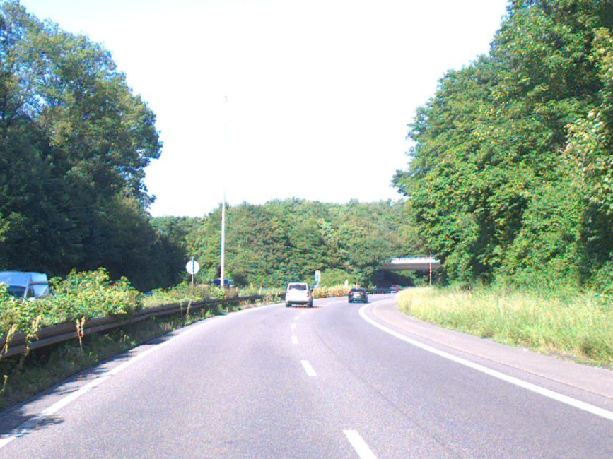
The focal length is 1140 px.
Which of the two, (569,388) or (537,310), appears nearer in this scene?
(569,388)

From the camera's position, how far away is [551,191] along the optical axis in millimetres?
50026

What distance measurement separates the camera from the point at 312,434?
12.2 m

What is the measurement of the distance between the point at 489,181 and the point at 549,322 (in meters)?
23.6

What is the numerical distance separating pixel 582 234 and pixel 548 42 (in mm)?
18145

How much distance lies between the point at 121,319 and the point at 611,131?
1591cm

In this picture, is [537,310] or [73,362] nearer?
[73,362]

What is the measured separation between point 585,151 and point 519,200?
2209 centimetres

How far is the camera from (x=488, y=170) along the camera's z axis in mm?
56989

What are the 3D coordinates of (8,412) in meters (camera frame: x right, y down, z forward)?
(-3.61, 2.11, 13.68)

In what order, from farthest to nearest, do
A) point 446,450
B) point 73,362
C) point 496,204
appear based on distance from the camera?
point 496,204, point 73,362, point 446,450

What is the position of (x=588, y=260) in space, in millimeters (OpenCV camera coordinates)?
(10183, 1078, 41432)

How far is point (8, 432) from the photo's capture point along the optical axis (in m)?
11.7

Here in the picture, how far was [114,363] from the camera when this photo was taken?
73.4 feet

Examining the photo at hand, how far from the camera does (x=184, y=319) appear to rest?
148ft

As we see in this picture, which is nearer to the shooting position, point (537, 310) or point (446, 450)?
point (446, 450)

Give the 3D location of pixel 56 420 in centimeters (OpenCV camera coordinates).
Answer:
(-284, 208, 1286)

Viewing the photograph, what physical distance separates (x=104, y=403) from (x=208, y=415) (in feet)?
5.90

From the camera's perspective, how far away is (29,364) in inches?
755

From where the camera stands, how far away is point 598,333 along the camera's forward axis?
26163 mm

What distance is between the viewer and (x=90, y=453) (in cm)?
1036

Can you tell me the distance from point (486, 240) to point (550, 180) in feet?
35.0

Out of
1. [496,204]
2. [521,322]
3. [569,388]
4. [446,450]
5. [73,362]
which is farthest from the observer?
[496,204]
